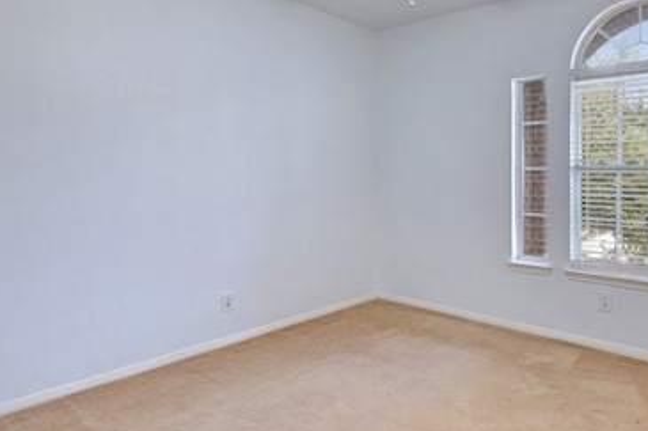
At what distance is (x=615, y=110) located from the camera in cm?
334

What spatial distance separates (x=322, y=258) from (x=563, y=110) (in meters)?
2.36

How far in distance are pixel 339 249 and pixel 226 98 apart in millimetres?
1727

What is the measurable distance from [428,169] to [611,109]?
5.36 ft

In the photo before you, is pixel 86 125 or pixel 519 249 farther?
pixel 519 249

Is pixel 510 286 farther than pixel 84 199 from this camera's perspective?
Yes

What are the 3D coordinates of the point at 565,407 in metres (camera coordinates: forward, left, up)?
(2.67, -1.33, -1.04)

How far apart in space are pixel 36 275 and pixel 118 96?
3.72 feet

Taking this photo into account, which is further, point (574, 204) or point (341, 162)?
point (341, 162)

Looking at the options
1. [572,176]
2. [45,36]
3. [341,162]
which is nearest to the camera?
[45,36]

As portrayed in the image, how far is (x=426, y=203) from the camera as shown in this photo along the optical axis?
14.9ft

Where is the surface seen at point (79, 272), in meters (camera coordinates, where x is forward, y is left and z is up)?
(3.17, 1.41, -0.32)

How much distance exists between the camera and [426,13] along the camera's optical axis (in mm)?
4214

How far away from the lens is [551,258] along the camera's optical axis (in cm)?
370

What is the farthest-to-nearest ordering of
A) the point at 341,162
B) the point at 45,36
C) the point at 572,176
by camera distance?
the point at 341,162 > the point at 572,176 > the point at 45,36

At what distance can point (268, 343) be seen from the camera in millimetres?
3882

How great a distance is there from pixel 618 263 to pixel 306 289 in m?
2.48

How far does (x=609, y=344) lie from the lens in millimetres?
3379

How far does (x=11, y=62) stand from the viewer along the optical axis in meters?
2.84

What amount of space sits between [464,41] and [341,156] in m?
1.51

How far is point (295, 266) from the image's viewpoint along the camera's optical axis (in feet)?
14.2

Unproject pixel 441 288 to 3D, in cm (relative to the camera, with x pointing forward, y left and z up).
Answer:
(448, -108, -65)

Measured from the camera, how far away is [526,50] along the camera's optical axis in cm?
371
